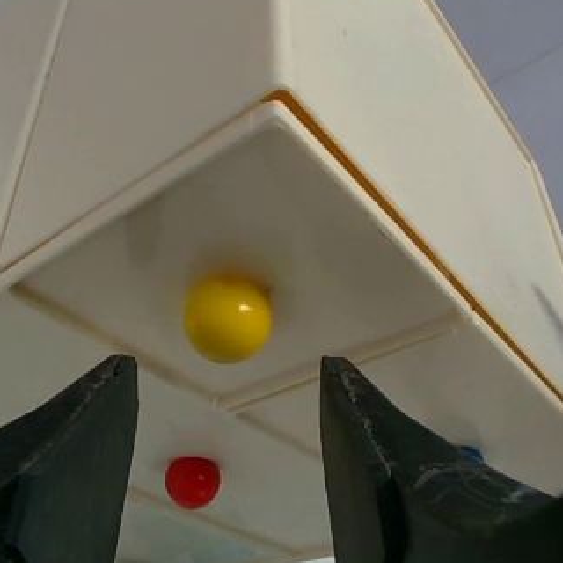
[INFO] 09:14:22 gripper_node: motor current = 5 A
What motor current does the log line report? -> The log line reports a motor current of 5 A.
4 cm wide hole, the yellow knob near (227, 317) pass or not -> yep
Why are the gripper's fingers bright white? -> They aren't; they're dark, close to black.
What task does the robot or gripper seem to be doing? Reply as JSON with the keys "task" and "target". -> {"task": "reaching toward a knob, possibly to open or close a drawer", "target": "drawer knob"}
Give me the range from the camera to the red knob near (192, 479). I need it in cm. -> 23
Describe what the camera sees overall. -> A dark two-fingered gripper is facing a piece of off-white furniture with recessed panels that look like drawer fronts. Round, brightly colored knobs stick out from the panels. The view is tilted, so the edges of the furniture run diagonally.
